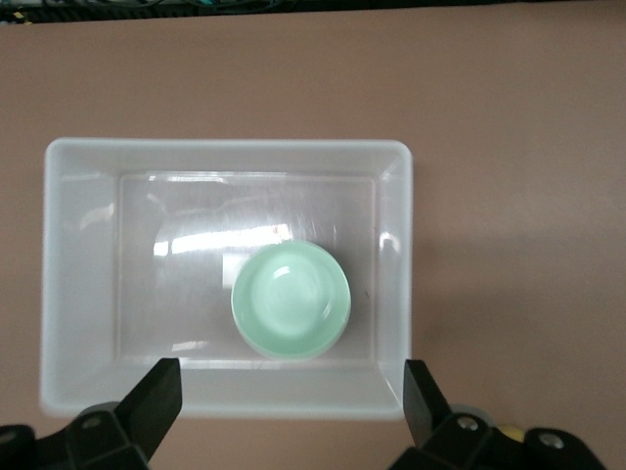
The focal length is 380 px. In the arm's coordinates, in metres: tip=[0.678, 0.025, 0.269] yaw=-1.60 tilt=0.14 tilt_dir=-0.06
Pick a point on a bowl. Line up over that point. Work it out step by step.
Bowl: at (290, 300)
Spot straight below the gripper: (306, 306)
Error right in the image ~ -0.017 m
Error up in the image ~ 0.008 m
Image right, in the arm's axes = (cos(yaw), sin(yaw)) = (cos(-1.60), sin(-1.60)) = (-0.029, -1.000)
Image up, in the arm's axes = (-sin(yaw), cos(yaw)) = (1.000, -0.029)
Move = error right * image right + error up * image up = -0.017 * (-0.029, -1.000) + 0.008 * (1.000, -0.029) = (0.008, 0.017) m
Target = tip + move = (0.678, 0.025) + (0.008, 0.017) = (0.686, 0.042) m
Length of the move = sqrt(0.008**2 + 0.017**2) = 0.019 m
Lined up to begin with (within 0.02 m)? 0.019 < 0.02, so yes
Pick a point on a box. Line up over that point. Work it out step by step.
Box: at (77, 283)
Spot straight below the gripper: (306, 306)
Error right in the image ~ -0.221 m
Error up in the image ~ 0.035 m
Image right, in the arm's axes = (cos(yaw), sin(yaw)) = (cos(-1.60), sin(-1.60)) = (-0.029, -1.000)
Image up, in the arm's axes = (-sin(yaw), cos(yaw)) = (1.000, -0.029)
Move = error right * image right + error up * image up = -0.221 * (-0.029, -1.000) + 0.035 * (1.000, -0.029) = (0.041, 0.220) m
Target = tip + move = (0.678, 0.025) + (0.041, 0.220) = (0.719, 0.245) m
Length of the move = sqrt(0.041**2 + 0.220**2) = 0.224 m
Lined up to begin with (within 0.02 m)? 0.224 >= 0.02, so no
